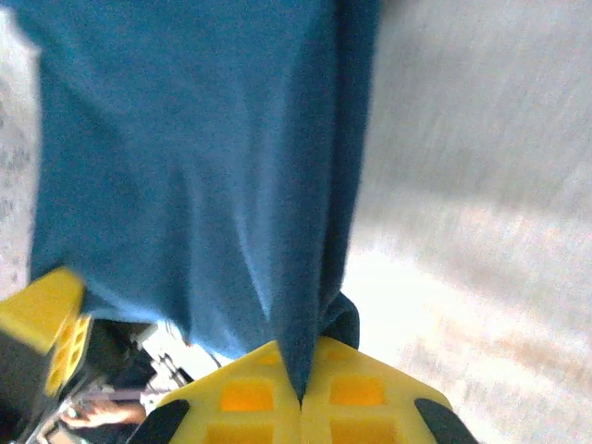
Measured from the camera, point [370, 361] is 0.078 meters away.
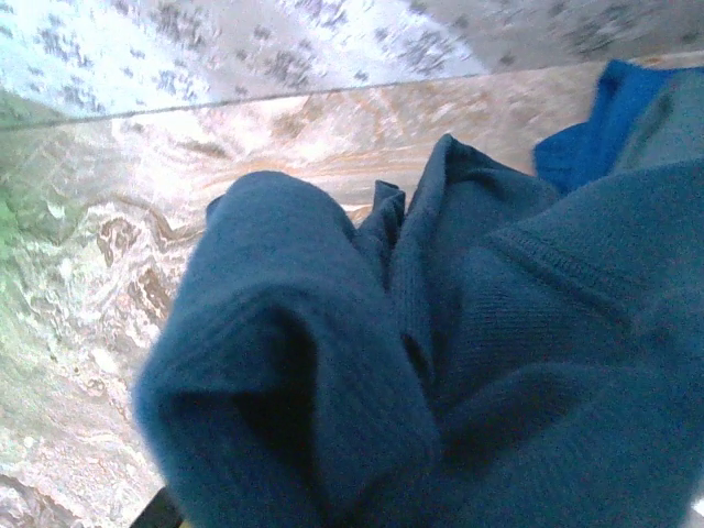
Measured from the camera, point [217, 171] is 0.404 meters away.
